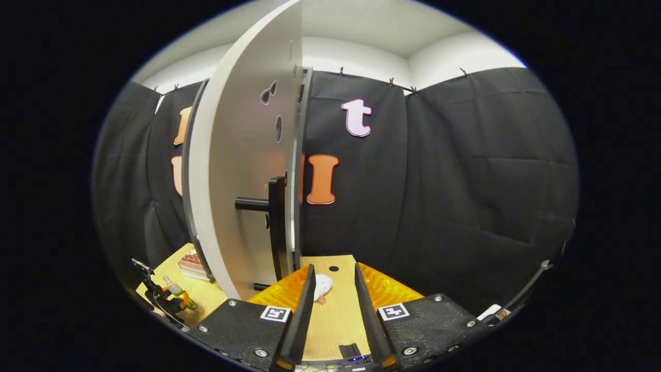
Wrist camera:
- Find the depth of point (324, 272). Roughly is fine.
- Estimated at 10 inches.
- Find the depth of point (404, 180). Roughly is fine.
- Estimated at 12 inches.
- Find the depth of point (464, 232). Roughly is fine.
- Estimated at 7 inches.
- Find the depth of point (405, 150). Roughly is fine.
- Estimated at 12 inches.
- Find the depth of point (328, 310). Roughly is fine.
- Estimated at 6 inches.
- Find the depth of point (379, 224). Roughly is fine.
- Estimated at 12 inches.
